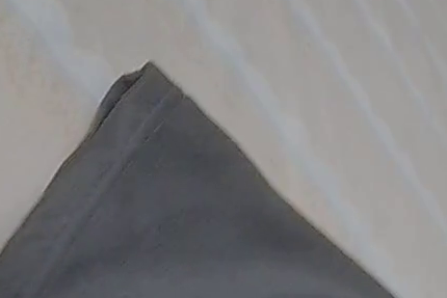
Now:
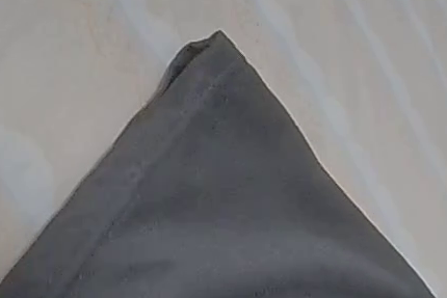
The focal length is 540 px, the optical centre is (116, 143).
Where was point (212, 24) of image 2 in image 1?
[146, 53]
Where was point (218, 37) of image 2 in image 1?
[149, 69]
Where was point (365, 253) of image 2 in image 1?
[331, 278]
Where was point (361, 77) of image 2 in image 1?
[317, 89]
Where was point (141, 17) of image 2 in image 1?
[68, 52]
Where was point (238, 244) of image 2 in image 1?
[188, 287]
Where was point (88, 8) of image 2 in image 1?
[8, 50]
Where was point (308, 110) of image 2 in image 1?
[260, 131]
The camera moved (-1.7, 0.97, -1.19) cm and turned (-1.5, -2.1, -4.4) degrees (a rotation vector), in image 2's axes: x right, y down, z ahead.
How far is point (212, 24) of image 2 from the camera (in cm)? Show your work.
In image 1: (146, 53)
Lens distortion: small
Without the rotation = (146, 53) rotated by (1.5, 2.1, 4.4) degrees = (173, 41)
Disparity in x = 173 − 212 = -39 px
Pixels from centre = 173 − 116 = 57 px
Depth = (focal length × move right − pixels from centre × move ahead) / disparity = (540 × (-1.7) − 57 × (-1.19)) / (-39) = (-918 − (-67.83)) / (-39) = -850.17 / (-39) = 21.8 cm
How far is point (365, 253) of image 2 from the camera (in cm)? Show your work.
In image 1: (331, 278)
Lens distortion: too large to triangulate
Estimated depth ≈ 23.0 cm
